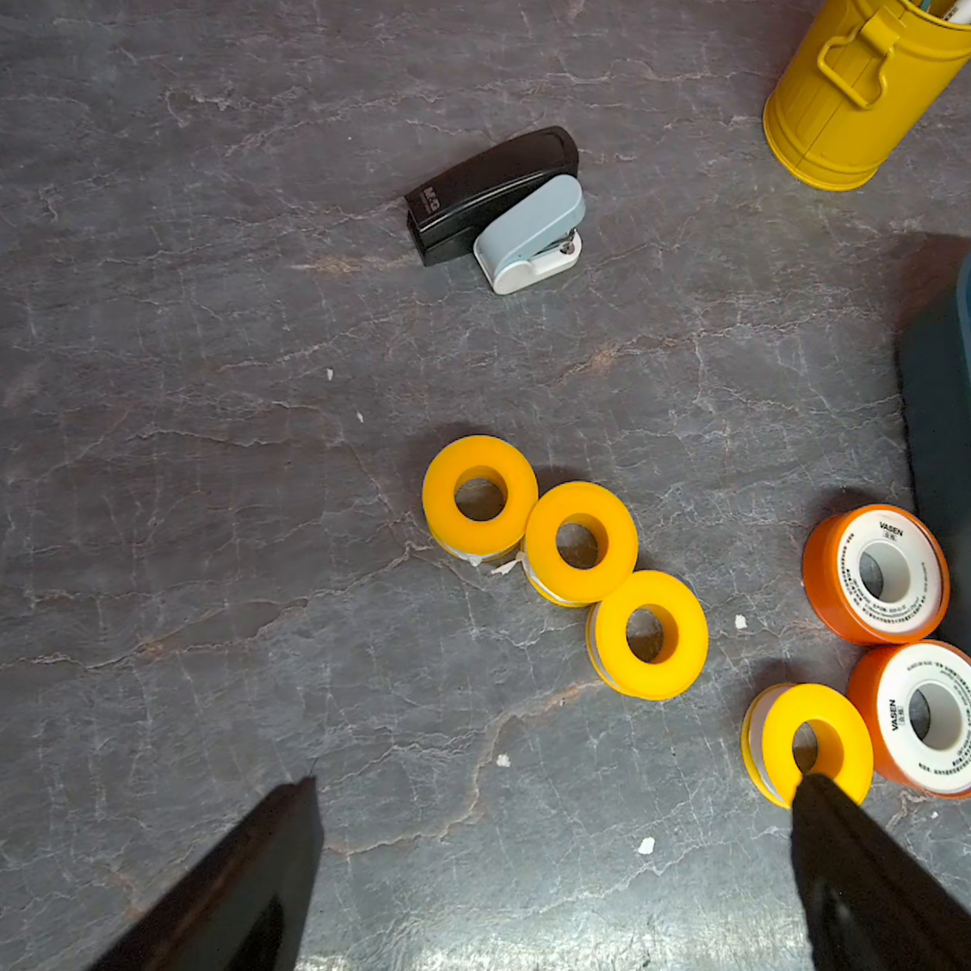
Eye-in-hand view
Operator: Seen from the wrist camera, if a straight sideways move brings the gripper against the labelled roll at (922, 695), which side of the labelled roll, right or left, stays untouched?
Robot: Right
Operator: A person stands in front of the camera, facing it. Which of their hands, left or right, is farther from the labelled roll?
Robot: Right
